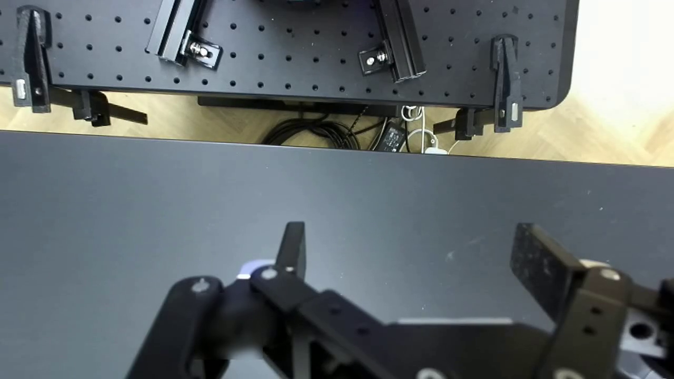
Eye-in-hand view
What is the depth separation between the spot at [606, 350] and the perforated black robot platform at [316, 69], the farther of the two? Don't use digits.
thirty-six centimetres
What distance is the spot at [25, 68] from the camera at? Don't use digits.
thirty-nine centimetres
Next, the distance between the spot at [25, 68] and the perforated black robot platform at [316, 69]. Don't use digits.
twenty-nine centimetres
